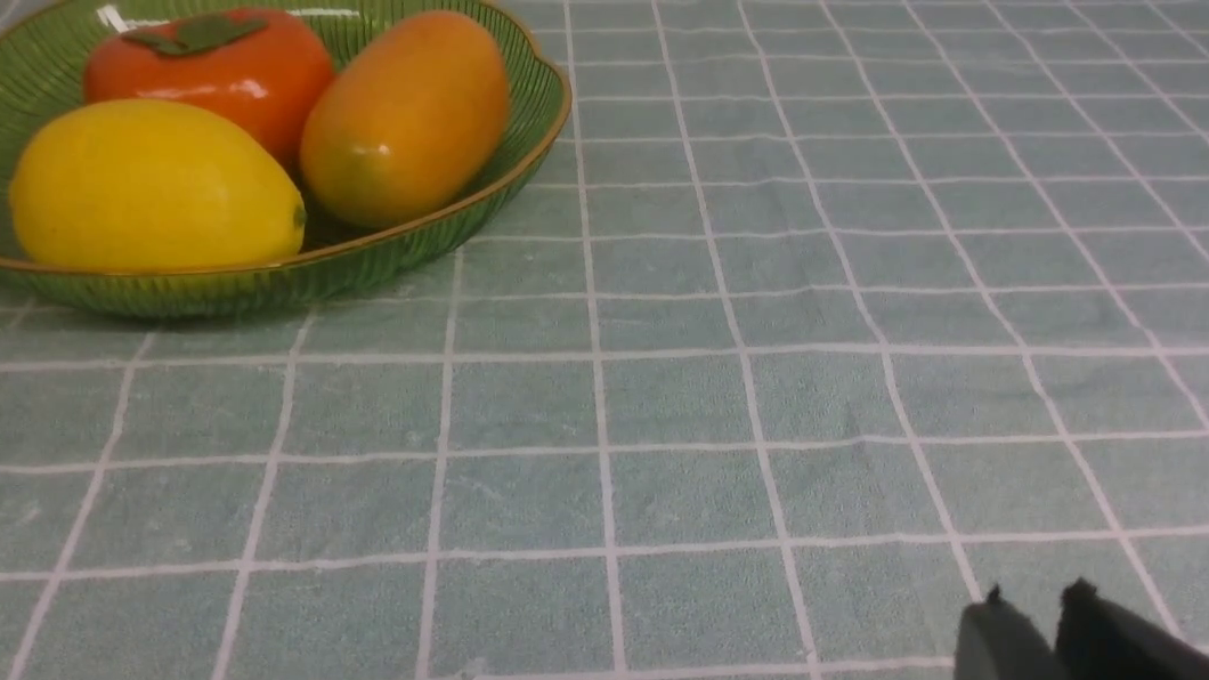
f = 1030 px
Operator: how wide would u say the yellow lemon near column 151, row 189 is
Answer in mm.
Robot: 56mm
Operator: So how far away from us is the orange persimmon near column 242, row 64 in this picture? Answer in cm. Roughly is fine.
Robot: 38cm
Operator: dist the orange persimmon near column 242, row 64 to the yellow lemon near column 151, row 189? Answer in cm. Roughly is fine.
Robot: 8cm
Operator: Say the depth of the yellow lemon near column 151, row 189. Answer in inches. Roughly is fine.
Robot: 13in
